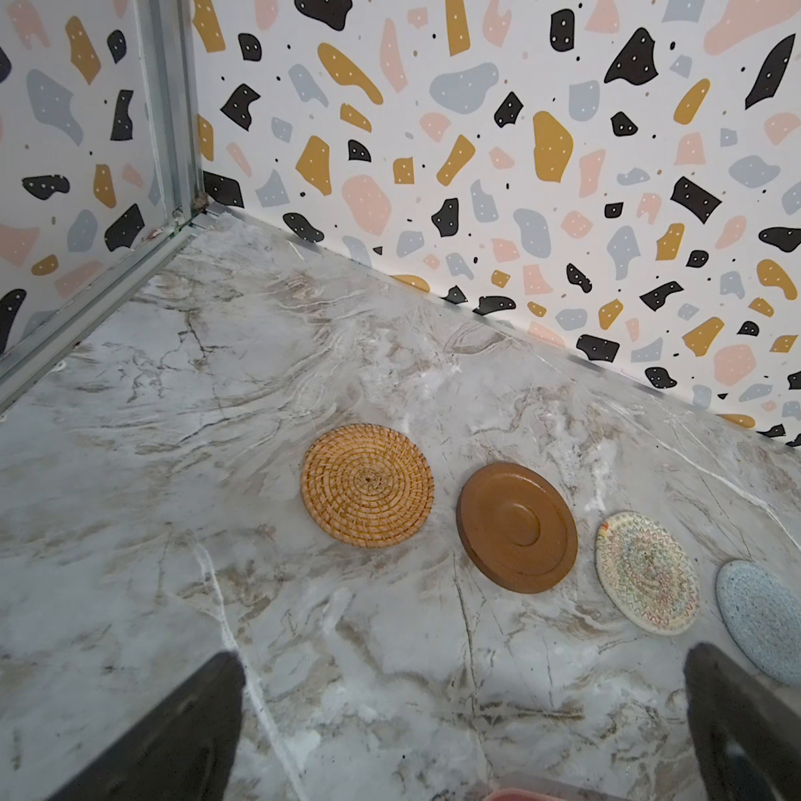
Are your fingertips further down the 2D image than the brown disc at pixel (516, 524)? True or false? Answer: True.
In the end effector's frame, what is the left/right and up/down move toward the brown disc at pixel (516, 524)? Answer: 5.2 centimetres to the right, then 15.8 centimetres down.
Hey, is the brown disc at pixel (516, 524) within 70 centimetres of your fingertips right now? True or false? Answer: True.
